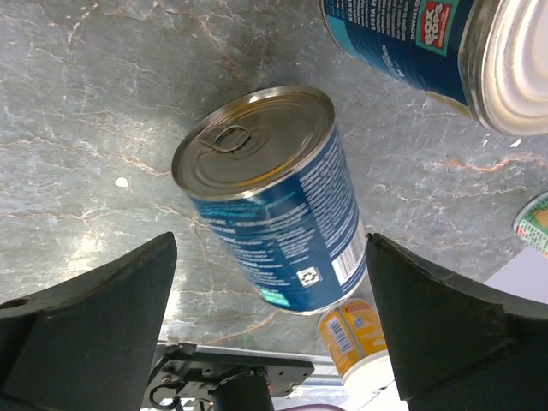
Is the blue-labelled metal can at column 474, row 53 or is the small orange can at column 351, row 330 the farther one from the camera? The farther one is the small orange can.
If you measured the silver-topped cylindrical can at column 261, row 169 with a tape, what would you get along its longest side? I'd say 0.130 meters.
How much is the width of the silver-topped cylindrical can at column 261, row 169? I'd put it at 0.074 meters.
